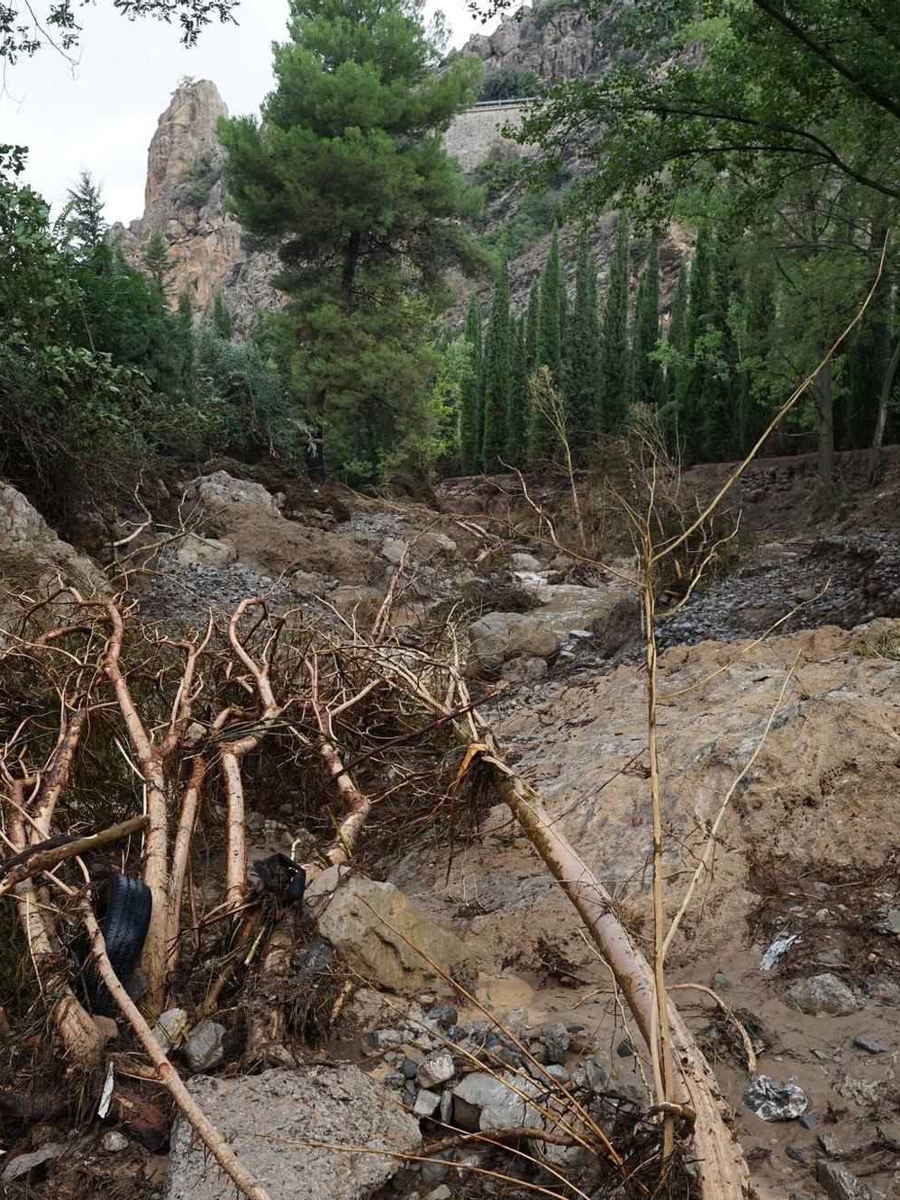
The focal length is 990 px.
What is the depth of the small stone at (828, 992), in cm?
269.7
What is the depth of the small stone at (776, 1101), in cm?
232.4
